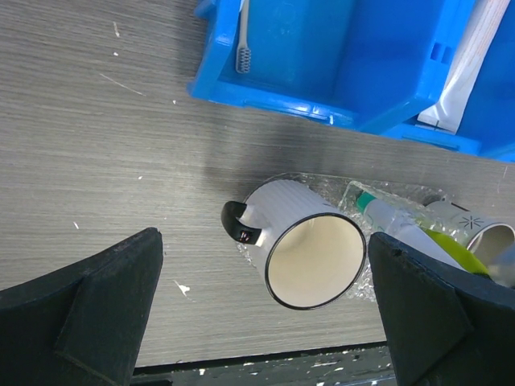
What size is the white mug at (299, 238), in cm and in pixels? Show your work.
True size ≈ 12.1 cm
Edges: (262, 185), (339, 296)
Size in pixels = √((339 - 262)² + (296 - 185)²) = 135 px
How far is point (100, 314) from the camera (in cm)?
9.5
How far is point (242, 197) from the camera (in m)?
0.346
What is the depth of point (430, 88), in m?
0.237
